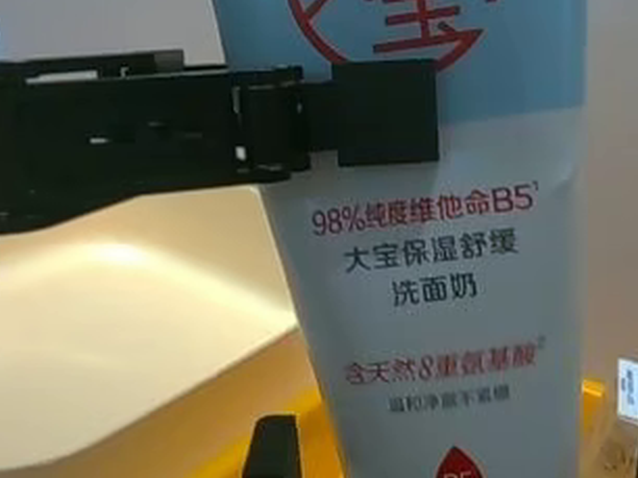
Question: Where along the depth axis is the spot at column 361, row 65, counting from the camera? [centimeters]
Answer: About 13.6 centimetres

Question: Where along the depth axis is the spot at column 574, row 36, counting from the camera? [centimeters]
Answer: About 13.7 centimetres

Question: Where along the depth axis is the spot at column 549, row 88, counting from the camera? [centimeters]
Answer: About 13.6 centimetres

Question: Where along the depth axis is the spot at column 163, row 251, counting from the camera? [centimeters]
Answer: About 62.8 centimetres

